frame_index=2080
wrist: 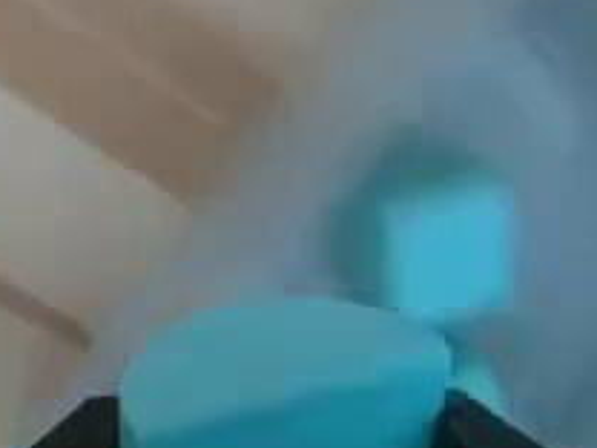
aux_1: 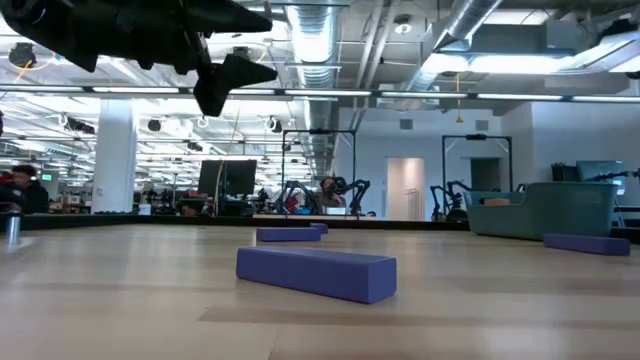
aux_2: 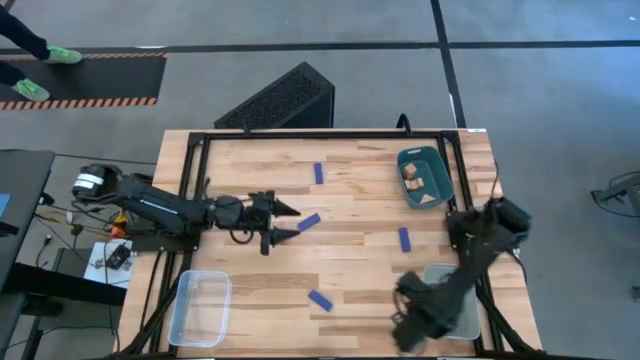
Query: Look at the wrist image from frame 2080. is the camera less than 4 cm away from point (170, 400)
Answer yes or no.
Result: no
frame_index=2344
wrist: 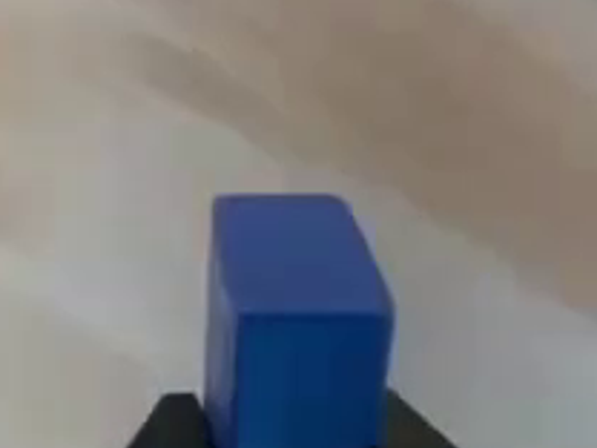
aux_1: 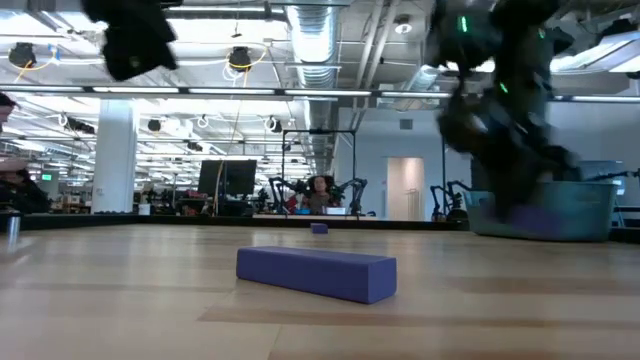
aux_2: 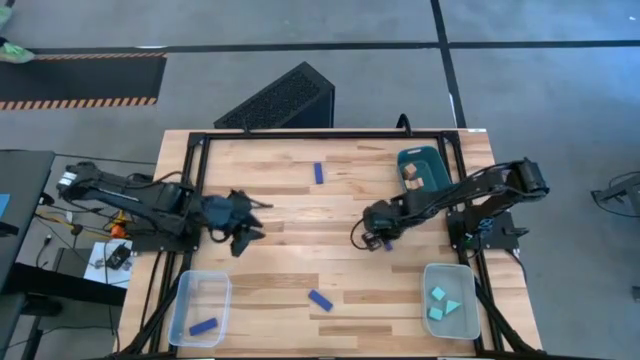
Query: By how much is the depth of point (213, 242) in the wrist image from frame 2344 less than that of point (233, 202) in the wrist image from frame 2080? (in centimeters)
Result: 13.6 cm
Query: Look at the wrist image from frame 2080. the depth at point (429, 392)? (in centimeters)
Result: 9.6 cm
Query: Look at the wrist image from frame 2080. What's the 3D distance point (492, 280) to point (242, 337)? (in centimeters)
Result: 15.2 cm
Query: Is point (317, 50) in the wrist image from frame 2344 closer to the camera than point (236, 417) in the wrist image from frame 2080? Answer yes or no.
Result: no
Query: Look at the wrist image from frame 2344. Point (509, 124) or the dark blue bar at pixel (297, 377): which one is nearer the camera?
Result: the dark blue bar at pixel (297, 377)
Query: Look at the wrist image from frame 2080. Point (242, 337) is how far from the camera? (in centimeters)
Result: 9.7 cm
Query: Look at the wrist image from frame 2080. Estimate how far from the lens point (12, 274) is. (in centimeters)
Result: 21.7 cm
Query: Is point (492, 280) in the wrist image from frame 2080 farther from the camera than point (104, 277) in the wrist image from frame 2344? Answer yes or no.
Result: yes
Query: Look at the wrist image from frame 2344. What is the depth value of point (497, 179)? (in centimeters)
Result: 12.9 cm
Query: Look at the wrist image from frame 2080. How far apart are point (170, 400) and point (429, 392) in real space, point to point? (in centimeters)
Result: 2.6 cm
